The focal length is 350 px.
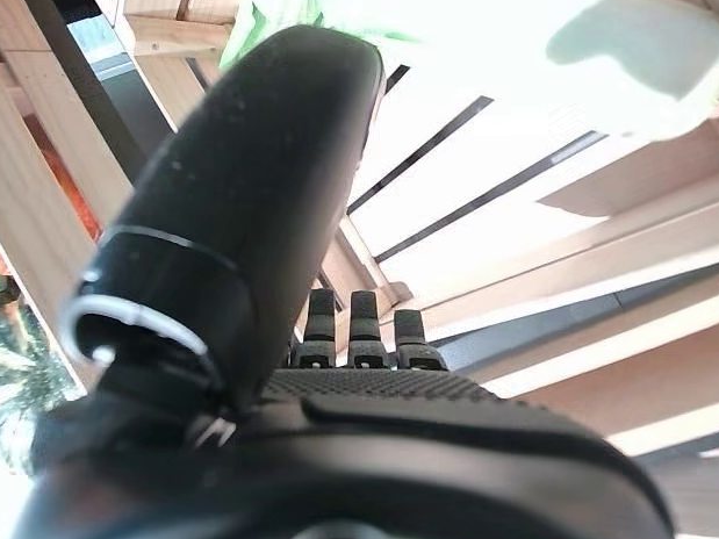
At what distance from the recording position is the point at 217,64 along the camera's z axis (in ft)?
1.337

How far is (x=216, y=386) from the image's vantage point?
52 millimetres

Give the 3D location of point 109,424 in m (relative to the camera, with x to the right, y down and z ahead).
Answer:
(-0.035, 0.022, 0.046)

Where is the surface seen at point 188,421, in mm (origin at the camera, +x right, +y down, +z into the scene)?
(-24, 22, 48)

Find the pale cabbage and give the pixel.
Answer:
(641, 51)

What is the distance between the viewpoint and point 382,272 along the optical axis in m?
0.466

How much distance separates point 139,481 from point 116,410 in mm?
10

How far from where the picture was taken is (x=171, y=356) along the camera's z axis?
0.051 metres

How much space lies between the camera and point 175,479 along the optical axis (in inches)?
1.72

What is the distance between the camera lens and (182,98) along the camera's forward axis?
1.221 feet

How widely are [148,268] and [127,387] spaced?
0.017 meters

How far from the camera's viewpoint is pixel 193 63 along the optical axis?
1.281 ft

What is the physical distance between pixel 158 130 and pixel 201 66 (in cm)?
9.4

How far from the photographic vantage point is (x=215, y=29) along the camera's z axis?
16.15 inches
